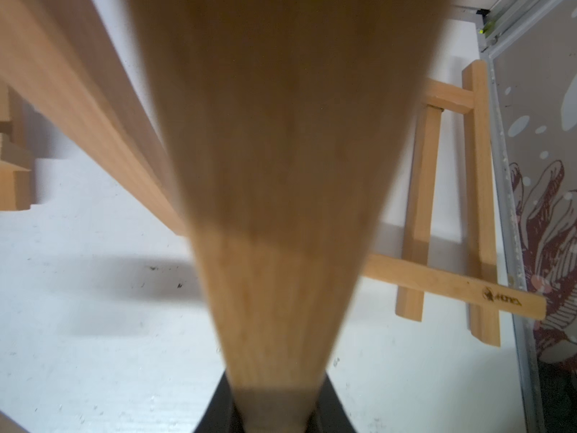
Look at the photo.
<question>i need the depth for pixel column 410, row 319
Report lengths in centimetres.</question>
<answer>It's about 24.1 cm away.</answer>
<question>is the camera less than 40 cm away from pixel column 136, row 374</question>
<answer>yep</answer>
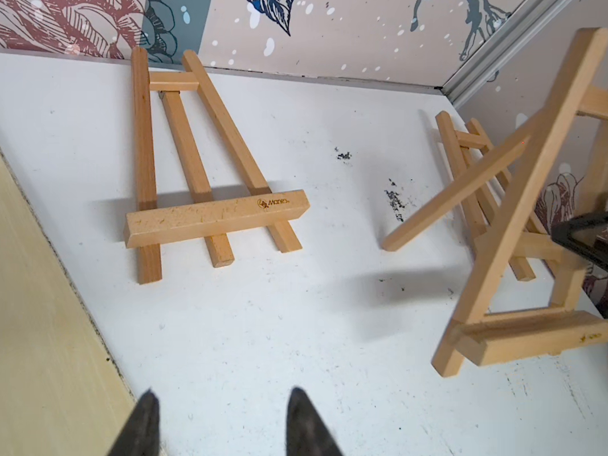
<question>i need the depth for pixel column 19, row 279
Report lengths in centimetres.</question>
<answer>It's about 26.1 cm away.</answer>
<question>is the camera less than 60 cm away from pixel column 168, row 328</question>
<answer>yep</answer>
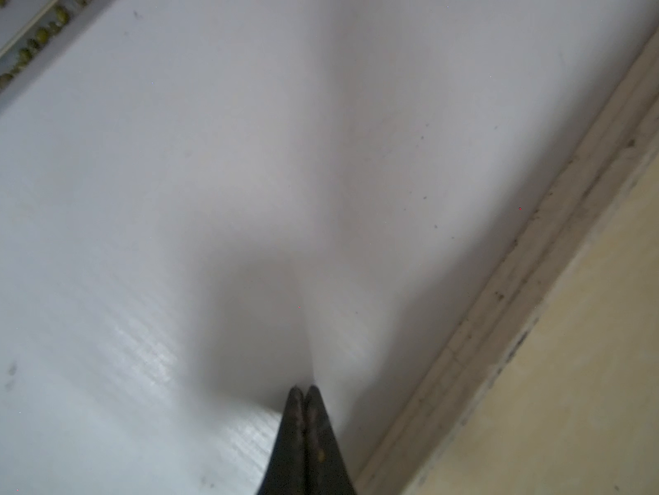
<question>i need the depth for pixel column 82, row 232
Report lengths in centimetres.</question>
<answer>It's about 7.1 cm away.</answer>
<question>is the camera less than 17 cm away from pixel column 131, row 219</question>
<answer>yep</answer>
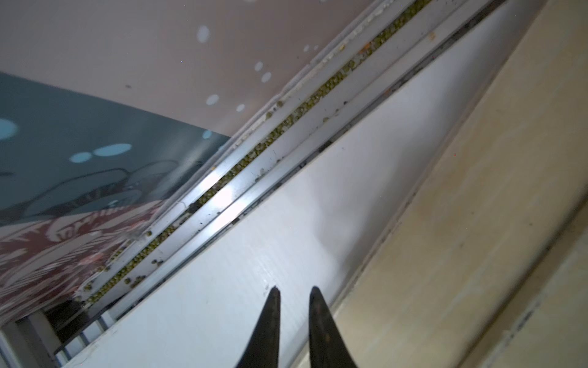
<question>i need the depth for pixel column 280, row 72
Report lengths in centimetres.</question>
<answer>It's about 15.5 cm away.</answer>
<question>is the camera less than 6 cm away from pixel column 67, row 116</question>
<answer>nope</answer>
